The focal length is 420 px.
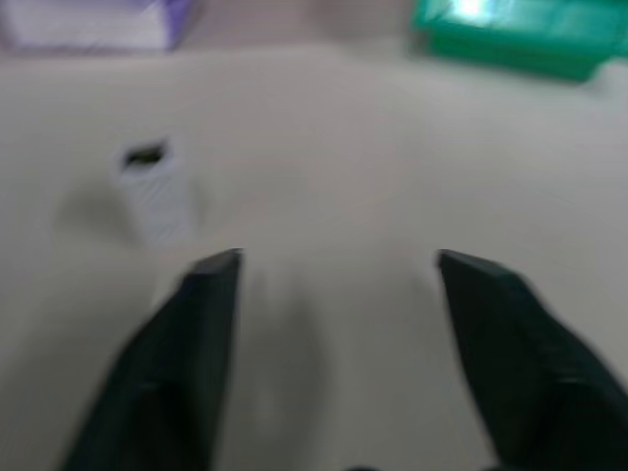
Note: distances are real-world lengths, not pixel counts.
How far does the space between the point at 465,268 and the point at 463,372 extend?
2.2 cm

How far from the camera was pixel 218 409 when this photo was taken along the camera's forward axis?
78 mm

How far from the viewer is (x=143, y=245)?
0.423 feet

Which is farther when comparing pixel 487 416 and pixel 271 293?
pixel 271 293

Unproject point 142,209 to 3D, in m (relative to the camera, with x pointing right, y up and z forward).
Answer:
(-0.052, 0.008, 0.124)

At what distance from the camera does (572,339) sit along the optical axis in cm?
6.9

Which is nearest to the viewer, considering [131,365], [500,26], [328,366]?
[131,365]

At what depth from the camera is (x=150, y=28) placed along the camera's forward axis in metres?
0.219

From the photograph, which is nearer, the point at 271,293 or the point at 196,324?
the point at 196,324

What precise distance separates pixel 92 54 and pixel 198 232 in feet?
0.516

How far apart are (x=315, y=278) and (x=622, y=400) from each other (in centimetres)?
7.7

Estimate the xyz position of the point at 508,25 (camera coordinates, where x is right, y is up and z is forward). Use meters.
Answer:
(0.098, 0.106, 0.210)

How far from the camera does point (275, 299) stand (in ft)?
0.387

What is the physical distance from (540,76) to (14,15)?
11.19 inches

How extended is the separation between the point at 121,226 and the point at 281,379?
2.92 inches

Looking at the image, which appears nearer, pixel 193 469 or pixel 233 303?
pixel 193 469

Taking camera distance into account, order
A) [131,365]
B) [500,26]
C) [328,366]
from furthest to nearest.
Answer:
[500,26] → [328,366] → [131,365]

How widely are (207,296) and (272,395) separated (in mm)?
37

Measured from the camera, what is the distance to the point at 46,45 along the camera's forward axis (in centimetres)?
22.3

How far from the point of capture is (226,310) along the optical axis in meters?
0.093

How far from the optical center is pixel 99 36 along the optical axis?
0.219 meters

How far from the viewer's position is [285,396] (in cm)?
9.9

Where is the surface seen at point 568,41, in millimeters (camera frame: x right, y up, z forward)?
(127, 97, 206)
